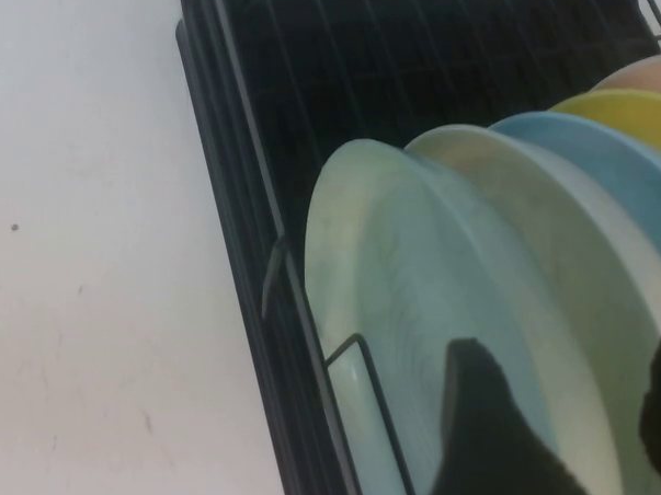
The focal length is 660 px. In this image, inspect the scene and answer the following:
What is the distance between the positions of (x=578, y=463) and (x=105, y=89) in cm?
32.9

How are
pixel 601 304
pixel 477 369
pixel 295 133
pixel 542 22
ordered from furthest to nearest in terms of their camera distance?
pixel 542 22, pixel 295 133, pixel 601 304, pixel 477 369

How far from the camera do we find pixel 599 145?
0.646 feet

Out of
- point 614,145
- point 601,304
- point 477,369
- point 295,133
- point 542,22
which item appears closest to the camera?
point 477,369

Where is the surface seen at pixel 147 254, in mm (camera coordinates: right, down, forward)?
(-97, 4, 349)

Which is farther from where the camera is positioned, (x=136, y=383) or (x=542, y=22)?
(x=542, y=22)

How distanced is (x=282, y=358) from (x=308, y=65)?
0.570 feet

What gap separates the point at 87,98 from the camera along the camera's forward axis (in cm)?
38.0

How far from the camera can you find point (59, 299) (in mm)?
331

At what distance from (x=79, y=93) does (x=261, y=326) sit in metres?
0.177

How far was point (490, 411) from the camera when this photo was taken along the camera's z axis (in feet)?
0.285

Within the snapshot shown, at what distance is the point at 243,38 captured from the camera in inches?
14.87

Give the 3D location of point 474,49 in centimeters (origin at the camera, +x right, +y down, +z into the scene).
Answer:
(8.7, -12.0, 40.8)

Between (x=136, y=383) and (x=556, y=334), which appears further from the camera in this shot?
(x=136, y=383)

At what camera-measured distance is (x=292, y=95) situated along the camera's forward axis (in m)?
0.373

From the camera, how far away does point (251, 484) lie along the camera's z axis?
1.023 feet

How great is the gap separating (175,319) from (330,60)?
17.1 cm

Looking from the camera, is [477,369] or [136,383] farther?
[136,383]

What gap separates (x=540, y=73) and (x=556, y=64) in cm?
1.3

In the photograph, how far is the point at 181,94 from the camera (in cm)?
39.2

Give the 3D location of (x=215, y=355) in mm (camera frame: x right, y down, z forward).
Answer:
(-58, 55, 334)

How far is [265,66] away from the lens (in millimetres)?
375

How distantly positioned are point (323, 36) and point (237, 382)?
0.669ft
